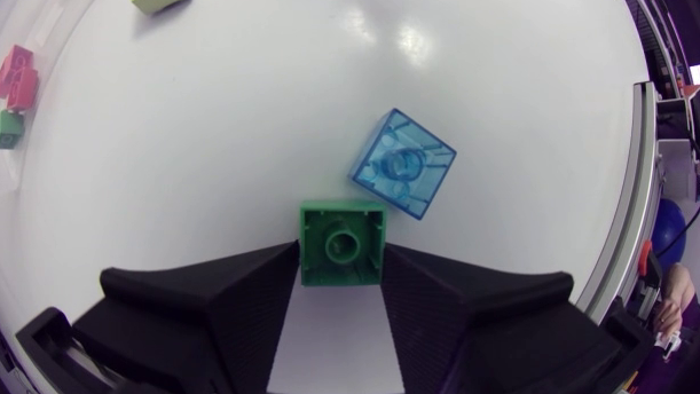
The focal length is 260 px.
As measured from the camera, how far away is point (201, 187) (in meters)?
0.106

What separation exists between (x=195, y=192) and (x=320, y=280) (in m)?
0.070

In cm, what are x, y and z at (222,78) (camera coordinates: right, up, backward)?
(-5.9, 5.5, -10.1)

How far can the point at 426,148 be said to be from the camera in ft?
0.319

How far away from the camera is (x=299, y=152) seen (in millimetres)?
111

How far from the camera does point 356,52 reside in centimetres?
10.8

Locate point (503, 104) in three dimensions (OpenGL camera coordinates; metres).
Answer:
(0.088, 0.051, -0.123)

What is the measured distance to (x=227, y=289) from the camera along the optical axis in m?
0.044

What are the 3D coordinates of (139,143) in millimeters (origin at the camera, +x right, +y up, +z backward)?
(-107, 25, -98)

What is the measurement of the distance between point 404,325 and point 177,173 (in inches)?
4.51

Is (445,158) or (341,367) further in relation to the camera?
(341,367)

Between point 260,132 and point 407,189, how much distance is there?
0.220ft

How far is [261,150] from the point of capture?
108mm

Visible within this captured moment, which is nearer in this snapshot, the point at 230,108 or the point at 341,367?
the point at 230,108

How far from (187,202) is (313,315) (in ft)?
0.273

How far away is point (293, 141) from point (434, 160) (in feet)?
0.197

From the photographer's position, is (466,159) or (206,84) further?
(466,159)

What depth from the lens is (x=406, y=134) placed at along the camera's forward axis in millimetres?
95

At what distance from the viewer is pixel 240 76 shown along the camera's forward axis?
10.2 centimetres

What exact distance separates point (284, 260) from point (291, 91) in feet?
0.239

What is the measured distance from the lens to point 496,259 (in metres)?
0.133
